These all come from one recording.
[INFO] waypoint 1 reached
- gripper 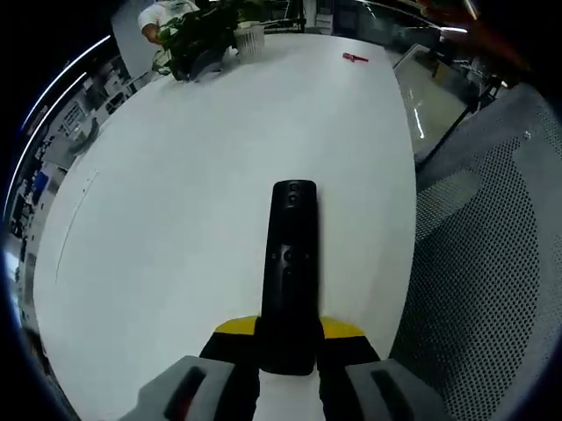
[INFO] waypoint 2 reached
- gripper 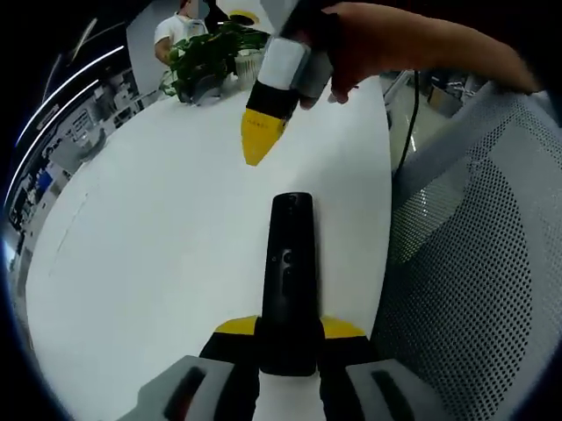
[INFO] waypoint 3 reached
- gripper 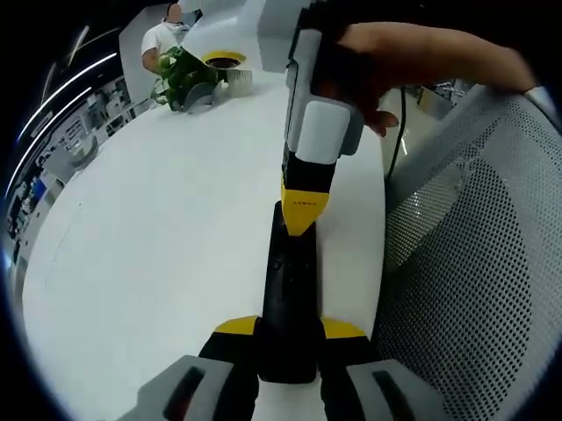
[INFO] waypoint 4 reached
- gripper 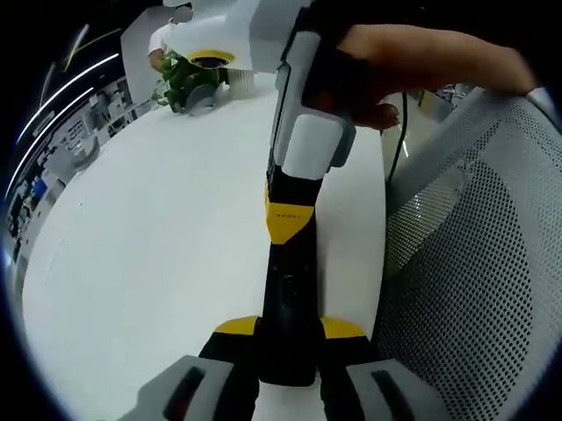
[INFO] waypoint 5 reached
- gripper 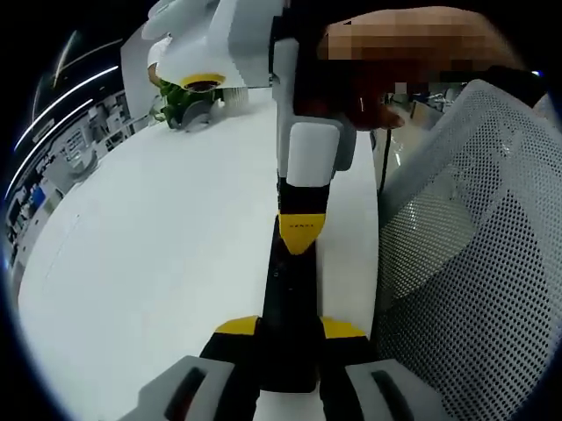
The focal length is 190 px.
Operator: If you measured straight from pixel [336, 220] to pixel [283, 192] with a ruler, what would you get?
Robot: ~11.2 cm.
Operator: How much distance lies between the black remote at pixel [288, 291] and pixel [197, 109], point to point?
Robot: ~53.0 cm.
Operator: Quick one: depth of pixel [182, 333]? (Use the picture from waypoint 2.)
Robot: ~11.2 cm.
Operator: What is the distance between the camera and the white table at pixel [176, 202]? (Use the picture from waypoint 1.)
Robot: ~17.2 cm.
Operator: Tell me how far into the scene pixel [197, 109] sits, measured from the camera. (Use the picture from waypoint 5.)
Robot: ~40.3 cm.
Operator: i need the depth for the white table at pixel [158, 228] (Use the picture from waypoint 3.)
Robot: ~17.2 cm.
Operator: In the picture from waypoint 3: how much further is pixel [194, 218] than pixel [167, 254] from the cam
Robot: ~2.5 cm.
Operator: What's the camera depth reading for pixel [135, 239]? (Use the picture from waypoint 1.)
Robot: ~15.6 cm.
